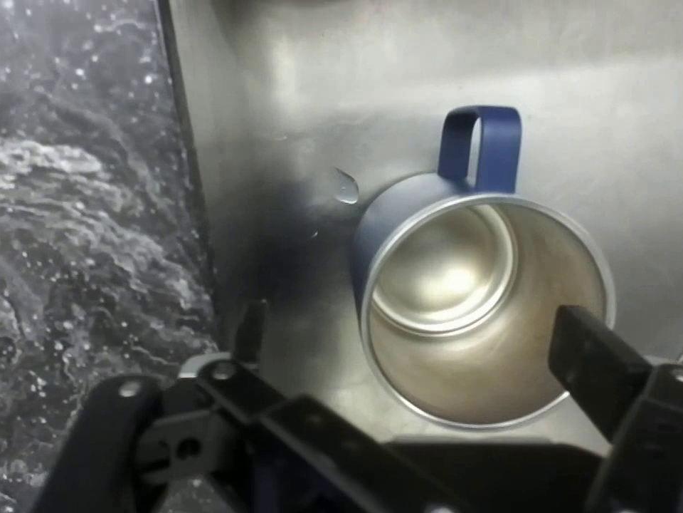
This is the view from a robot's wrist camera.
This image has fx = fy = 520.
> Where along the depth axis is the cup located at (445, 285), counting from the camera? Roughly is fine. Tell me briefly.
In camera coordinates, the cup located at (445, 285) has a depth of 28 centimetres.
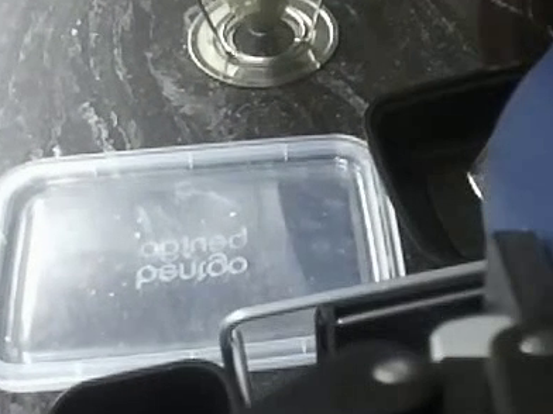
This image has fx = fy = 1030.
> Where along the depth axis is the container located at (185, 271), counting from the camera? Roughly is fine. Tell me briefly.
In camera coordinates, the container located at (185, 271) has a depth of 55 centimetres.
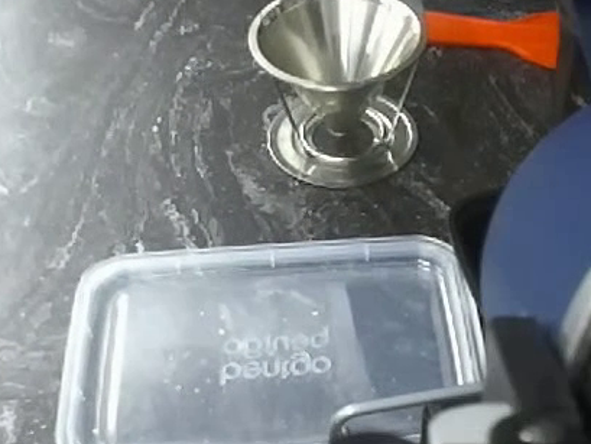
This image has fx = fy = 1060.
> Where along the depth axis is the spot at pixel (494, 16), counting from the camera? Roughly is fine. Tell me briefly.
In camera coordinates, the spot at pixel (494, 16) has a depth of 79 centimetres.
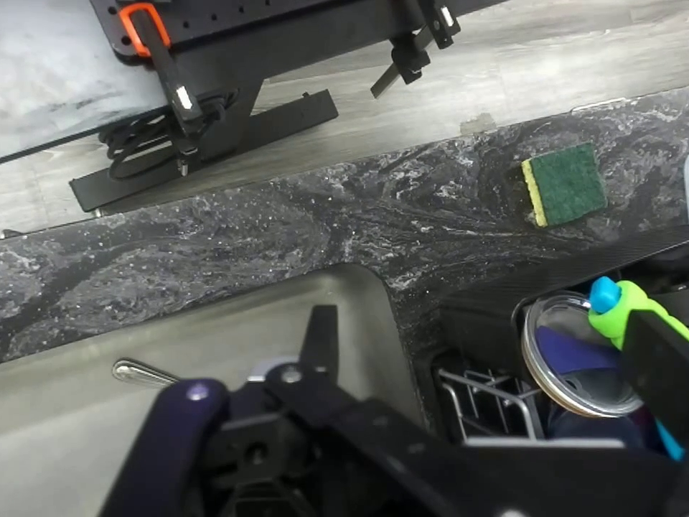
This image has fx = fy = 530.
> Where along the depth axis is the slim metal utensil located at (136, 371), counting from the camera? Roughly is fine. Tell me briefly.
In camera coordinates, the slim metal utensil located at (136, 371) has a depth of 55 centimetres.
